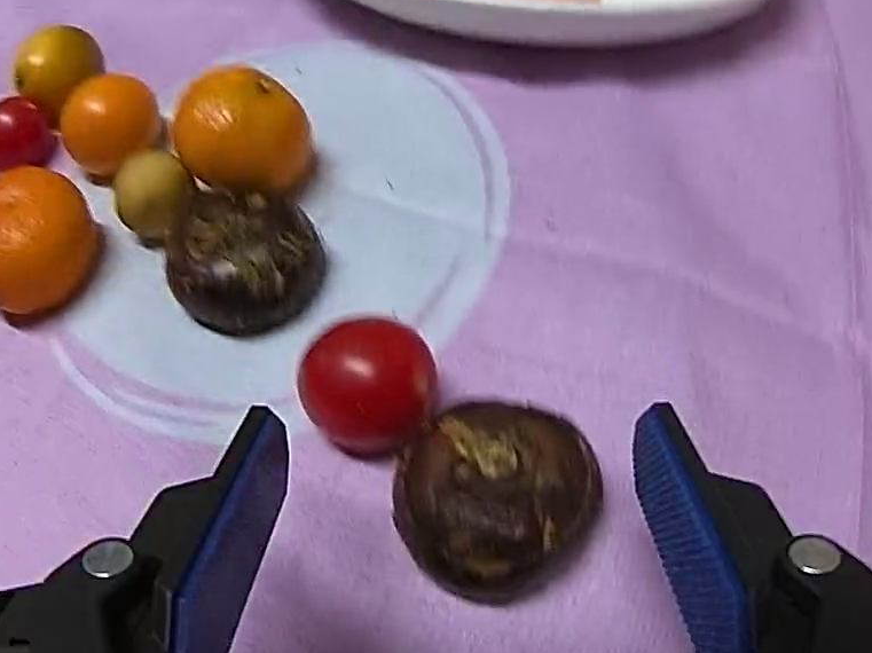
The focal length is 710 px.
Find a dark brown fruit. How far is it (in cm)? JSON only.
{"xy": [499, 501], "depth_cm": 12.3}
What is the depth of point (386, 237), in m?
0.198
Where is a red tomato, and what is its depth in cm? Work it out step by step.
Pixel: (369, 384)
Edges: (319, 433), (419, 333)
Span in the image = √((419 - 319)² + (433 - 333)²) = 141 px
Physical span ≈ 3.0 cm
Depth = focal length × physical span / span in the image = 710 × 3.0 / 141 = 15.1 cm
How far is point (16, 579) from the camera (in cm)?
12.6
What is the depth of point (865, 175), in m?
0.204
